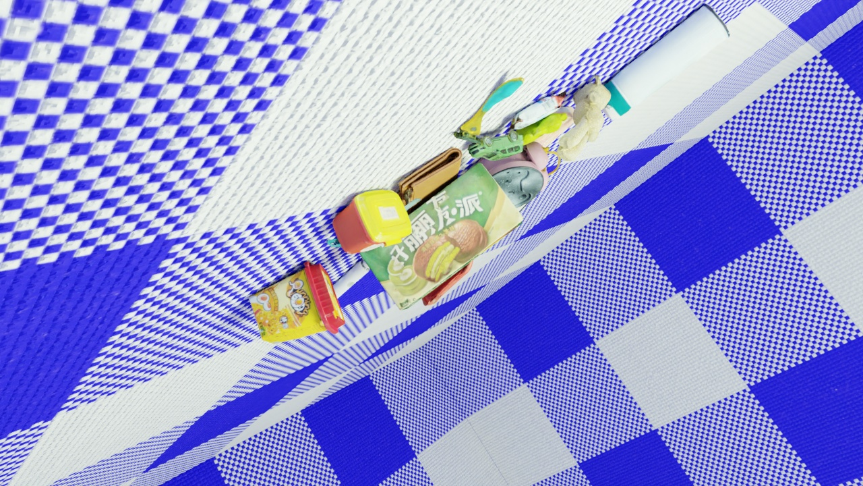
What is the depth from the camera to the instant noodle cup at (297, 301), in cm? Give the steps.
Edges: (255, 319), (335, 292)
Actual size across the line of sight ≈ 13.7 cm
Size in pixels = √((335 − 255)² + (319 − 292)²) = 84 px
Focal length ≈ 620 px
Depth = focal length × actual size / size in pixels = 620 × 13.7 / 84 = 101.1 cm
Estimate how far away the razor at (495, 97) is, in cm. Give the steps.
Edges: (520, 77), (462, 139)
Actual size across the line of sight ≈ 11.2 cm
Size in pixels = √((520 − 462)² + (139 − 77)²) = 85 px
Depth = focal length × actual size / size in pixels = 620 × 11.2 / 85 = 81.7 cm
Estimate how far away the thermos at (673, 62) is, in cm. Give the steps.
Edges: (606, 110), (723, 23)
Actual size across the line of sight ≈ 24.6 cm
Size in pixels = √((723 − 606)² + (110 − 23)²) = 146 px
Depth = focal length × actual size / size in pixels = 620 × 24.6 / 146 = 104.5 cm
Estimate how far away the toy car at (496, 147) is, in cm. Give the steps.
Edges: (469, 153), (523, 141)
Actual size across the line of sight ≈ 8.4 cm
Size in pixels = √((523 − 469)² + (153 − 141)²) = 55 px
Depth = focal length × actual size / size in pixels = 620 × 8.4 / 55 = 94.7 cm
